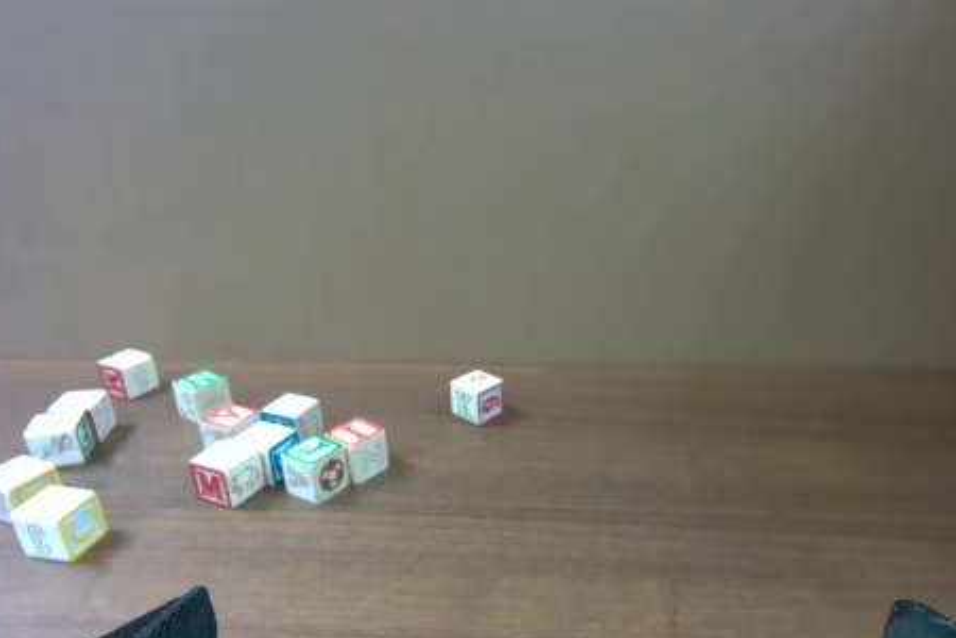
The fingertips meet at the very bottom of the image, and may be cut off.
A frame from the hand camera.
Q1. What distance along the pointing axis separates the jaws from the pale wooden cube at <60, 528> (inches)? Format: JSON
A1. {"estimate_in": 9.2}

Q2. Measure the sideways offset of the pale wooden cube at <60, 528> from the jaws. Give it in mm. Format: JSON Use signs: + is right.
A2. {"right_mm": -270}

